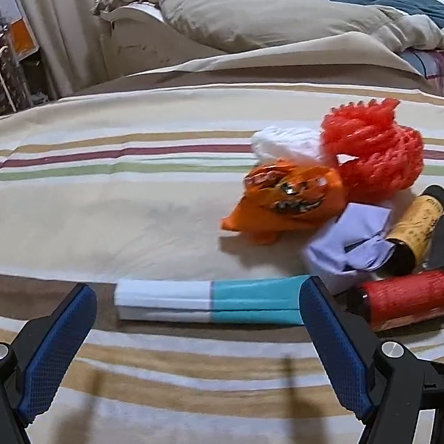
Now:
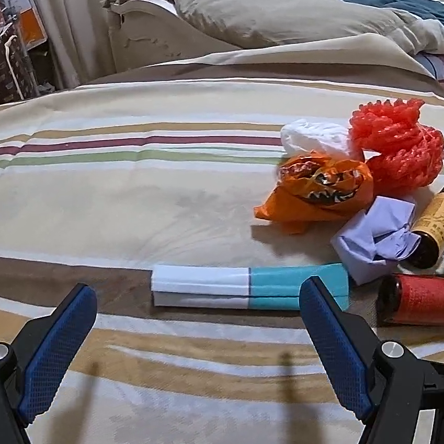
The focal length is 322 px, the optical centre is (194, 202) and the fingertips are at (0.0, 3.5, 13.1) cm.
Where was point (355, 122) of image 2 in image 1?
[326, 126]
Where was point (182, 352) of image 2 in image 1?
[146, 365]
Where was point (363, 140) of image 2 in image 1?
[333, 145]
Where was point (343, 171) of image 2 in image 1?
[309, 180]
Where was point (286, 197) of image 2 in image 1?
[251, 208]
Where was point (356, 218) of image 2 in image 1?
[325, 227]
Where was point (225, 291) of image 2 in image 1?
[187, 305]
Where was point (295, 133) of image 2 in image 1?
[264, 140]
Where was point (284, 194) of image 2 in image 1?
[249, 205]
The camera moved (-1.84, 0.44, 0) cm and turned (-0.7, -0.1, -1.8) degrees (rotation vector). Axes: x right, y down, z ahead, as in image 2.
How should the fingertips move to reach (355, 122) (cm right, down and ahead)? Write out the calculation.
Same point in image 1: (326, 126)
Lens distortion: too large to triangulate
Depth ~ 16.7 cm
Right of the camera ~ 9.5 cm
Down from the camera ~ -4.7 cm
From the fingertips = (right, down, depth) - fingertips = (9.5, -4.7, 16.7) - (0.0, 3.5, 13.1) = (9.5, -8.2, 3.6) cm
Between the fingers? no
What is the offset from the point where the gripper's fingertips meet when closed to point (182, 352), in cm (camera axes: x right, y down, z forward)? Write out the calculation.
Same point in image 1: (146, 365)
Lens distortion: too large to triangulate
Depth ~ 13.0 cm
Right of the camera ~ -0.5 cm
Down from the camera ~ 6.6 cm
From the fingertips = (right, down, depth) - fingertips = (-0.5, 6.6, 13.0) - (0.0, 3.5, 13.1) = (-0.5, 3.1, -0.1) cm
Between the fingers? no
